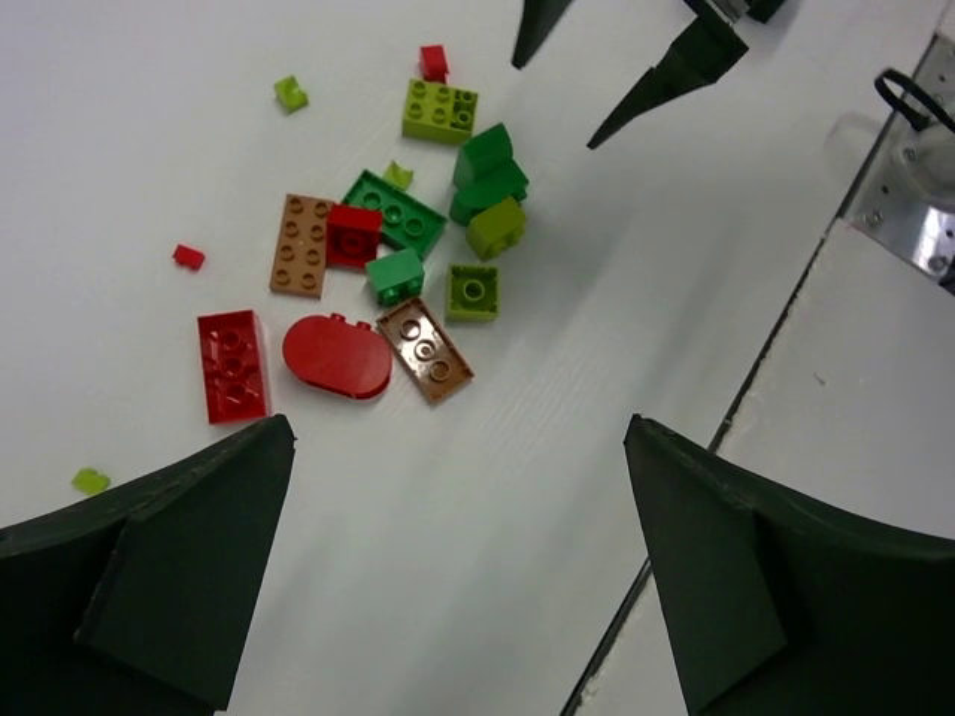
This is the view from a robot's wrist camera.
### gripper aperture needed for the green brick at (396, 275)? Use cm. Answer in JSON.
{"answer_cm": 3.2}

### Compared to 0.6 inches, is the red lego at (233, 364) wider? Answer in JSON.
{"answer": true}

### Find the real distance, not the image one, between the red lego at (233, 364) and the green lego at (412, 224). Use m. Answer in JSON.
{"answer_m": 0.141}

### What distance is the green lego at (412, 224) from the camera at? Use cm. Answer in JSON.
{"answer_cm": 38.1}

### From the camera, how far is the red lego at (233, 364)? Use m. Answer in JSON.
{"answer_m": 0.340}

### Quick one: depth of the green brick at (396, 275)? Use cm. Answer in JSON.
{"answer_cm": 34.9}

